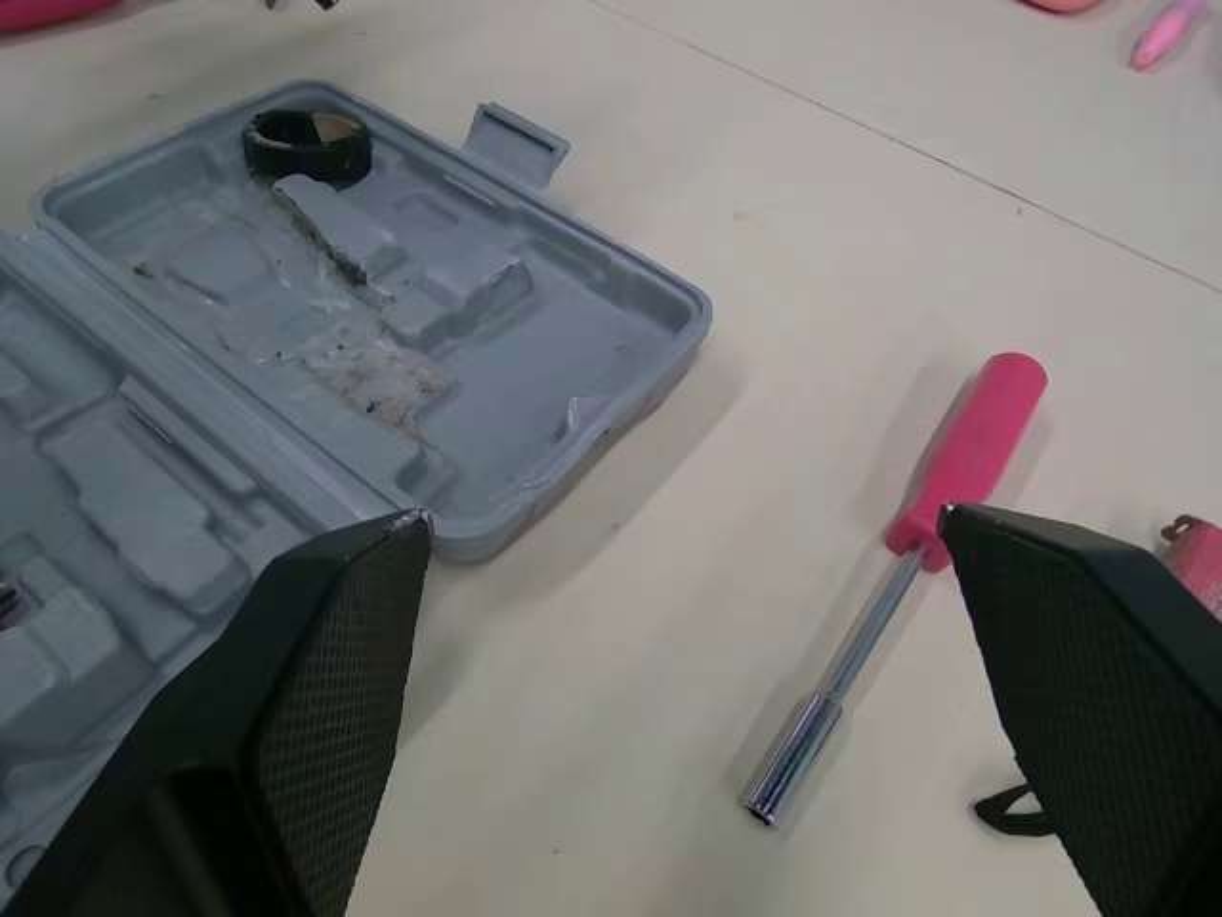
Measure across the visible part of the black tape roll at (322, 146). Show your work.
Actual size ≈ 4.5 cm
Endpoints: (242, 141), (370, 150)
Size in the image = √((370 − 242)² + (150 − 141)²) = 128 px
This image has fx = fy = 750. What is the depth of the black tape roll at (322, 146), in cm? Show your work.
Depth = focal length × actual size ÷ size in the image = 750 × 4.5 ÷ 128 = 26.4 cm
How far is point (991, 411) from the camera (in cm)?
23.5
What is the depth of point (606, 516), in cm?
21.6
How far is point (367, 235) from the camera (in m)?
0.255
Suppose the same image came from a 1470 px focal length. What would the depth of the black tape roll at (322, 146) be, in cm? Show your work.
Depth = focal length × actual size ÷ size in the image = 1470 × 4.5 ÷ 128 = 51.7 cm
